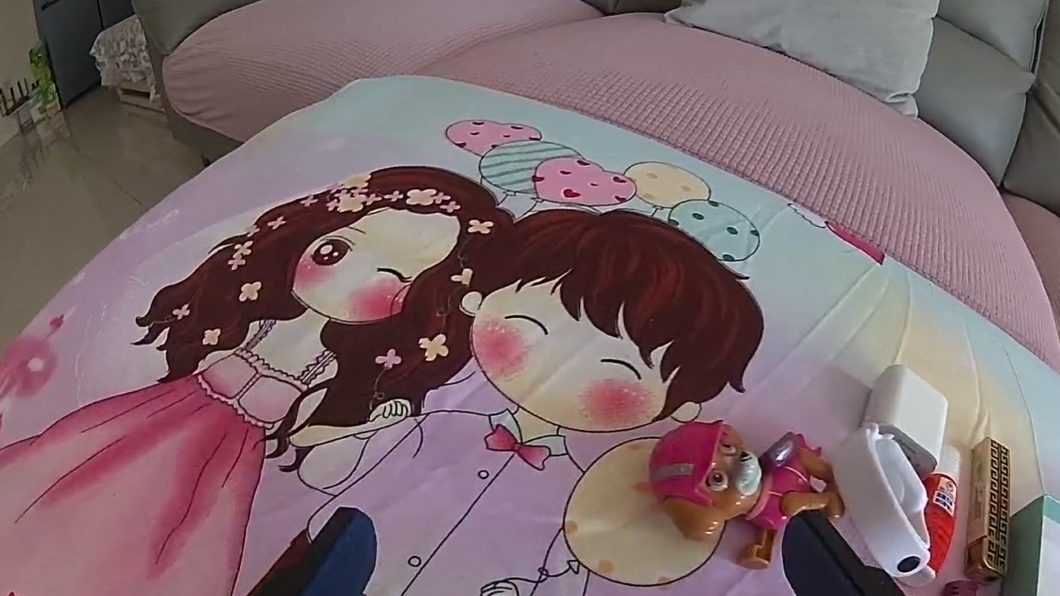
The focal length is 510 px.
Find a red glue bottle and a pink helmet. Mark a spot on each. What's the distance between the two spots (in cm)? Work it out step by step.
Red glue bottle: at (941, 487), depth ≈ 18.6 cm
Pink helmet: at (685, 454), depth ≈ 16.9 cm
Gap across the image ≈ 13.5 cm
Depth gap = 18.6 − 16.9 = 1.7 cm
Straight-line distance = √(gap across the image² + depth gap²) = √(13.5² + 1.7²) = 13.6 cm
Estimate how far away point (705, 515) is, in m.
0.165
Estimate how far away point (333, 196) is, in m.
0.263
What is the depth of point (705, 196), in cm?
31.2
